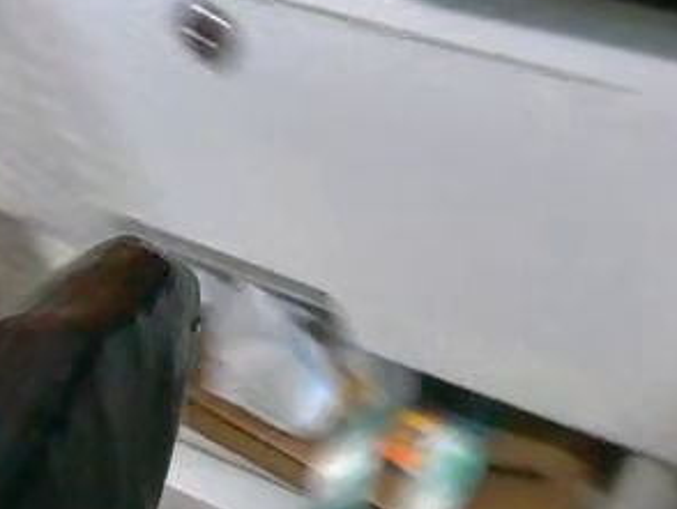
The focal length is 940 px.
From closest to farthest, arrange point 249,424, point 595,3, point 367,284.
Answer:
point 595,3 < point 367,284 < point 249,424

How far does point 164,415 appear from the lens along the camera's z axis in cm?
9.2

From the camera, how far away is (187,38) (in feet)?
1.099

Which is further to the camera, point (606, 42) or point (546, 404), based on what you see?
point (546, 404)

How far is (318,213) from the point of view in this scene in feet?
1.181

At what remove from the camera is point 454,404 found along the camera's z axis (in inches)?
15.81

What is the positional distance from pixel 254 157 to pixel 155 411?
0.273 meters

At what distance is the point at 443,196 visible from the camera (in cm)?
32.8

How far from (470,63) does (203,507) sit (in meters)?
0.292

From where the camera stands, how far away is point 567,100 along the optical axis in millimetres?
284

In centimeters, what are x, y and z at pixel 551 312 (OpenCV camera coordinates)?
(7.8, 2.1, 33.8)

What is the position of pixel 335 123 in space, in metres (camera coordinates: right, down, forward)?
(-0.001, -0.046, 0.330)

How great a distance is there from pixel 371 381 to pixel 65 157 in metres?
0.158

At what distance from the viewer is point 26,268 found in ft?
1.522

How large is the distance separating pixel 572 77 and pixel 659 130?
3.1 centimetres

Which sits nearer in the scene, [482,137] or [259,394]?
[482,137]

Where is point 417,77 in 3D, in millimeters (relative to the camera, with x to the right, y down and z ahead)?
(26, -58, 303)

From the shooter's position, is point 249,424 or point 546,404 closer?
point 546,404

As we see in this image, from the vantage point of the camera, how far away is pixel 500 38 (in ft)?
0.924

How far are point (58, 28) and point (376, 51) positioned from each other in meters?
0.128

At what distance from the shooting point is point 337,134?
13.11 inches

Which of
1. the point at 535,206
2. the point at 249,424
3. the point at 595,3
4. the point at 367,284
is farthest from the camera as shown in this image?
the point at 249,424
